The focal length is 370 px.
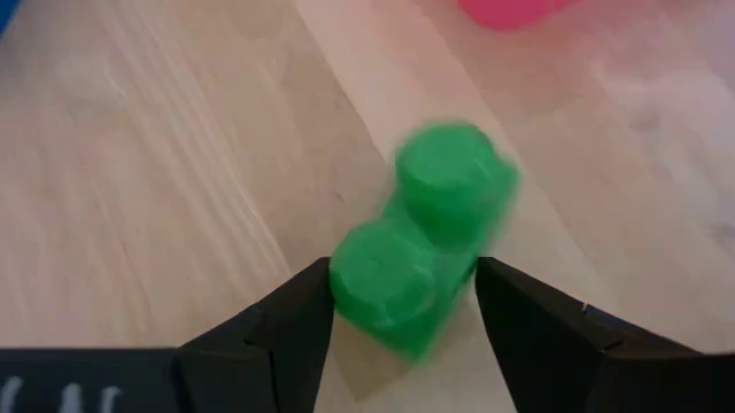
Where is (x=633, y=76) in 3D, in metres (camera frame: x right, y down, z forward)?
(0.099, -0.050, 0.138)

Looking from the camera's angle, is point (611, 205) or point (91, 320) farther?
point (611, 205)

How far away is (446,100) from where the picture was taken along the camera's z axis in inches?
5.05

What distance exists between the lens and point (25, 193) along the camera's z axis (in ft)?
0.360

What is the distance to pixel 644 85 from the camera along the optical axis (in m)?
0.137

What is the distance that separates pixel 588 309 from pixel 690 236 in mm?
89

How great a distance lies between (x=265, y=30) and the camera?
0.127 meters

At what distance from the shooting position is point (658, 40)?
0.142 metres

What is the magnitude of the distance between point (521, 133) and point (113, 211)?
13.4 cm

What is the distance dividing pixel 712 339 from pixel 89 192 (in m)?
0.203

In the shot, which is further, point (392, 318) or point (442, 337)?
point (442, 337)

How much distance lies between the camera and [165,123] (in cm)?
11.8

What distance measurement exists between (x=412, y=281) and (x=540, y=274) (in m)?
0.058

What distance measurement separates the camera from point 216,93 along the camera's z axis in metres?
0.121

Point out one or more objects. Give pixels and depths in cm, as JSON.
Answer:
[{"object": "small green two-stud block", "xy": [419, 252], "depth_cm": 8.8}]

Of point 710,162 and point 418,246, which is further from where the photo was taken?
point 710,162

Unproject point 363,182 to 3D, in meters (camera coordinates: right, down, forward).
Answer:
(-0.002, -0.008, 0.120)

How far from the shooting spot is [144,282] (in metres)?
0.108
